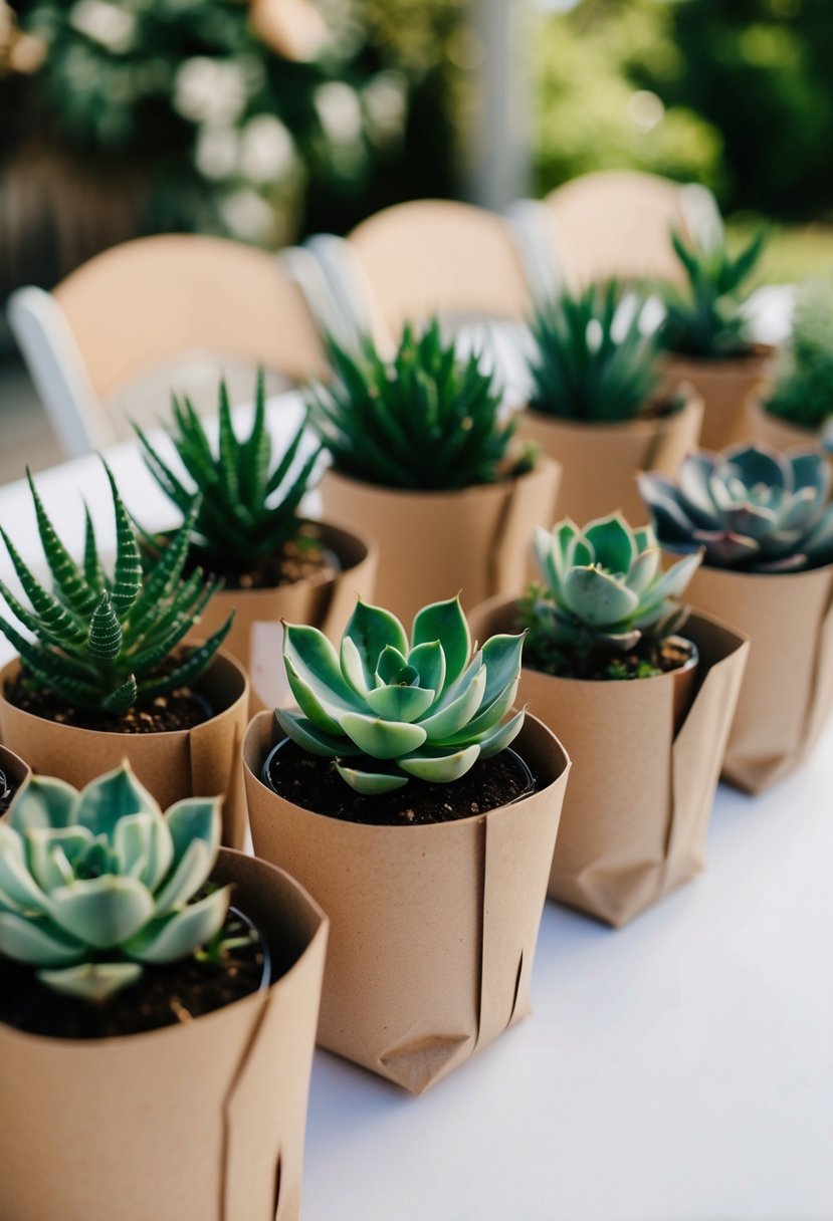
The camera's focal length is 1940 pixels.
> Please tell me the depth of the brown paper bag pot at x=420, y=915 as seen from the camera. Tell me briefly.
Looks like 559 millimeters.
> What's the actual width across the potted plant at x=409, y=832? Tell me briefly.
About 91 millimeters, judging by the image.
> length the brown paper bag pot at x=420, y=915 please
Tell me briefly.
About 118 millimeters.
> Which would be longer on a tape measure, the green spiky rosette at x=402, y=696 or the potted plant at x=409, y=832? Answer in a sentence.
I think the potted plant.
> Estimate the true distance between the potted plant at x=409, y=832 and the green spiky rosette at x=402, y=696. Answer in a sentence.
I get 43 millimeters.
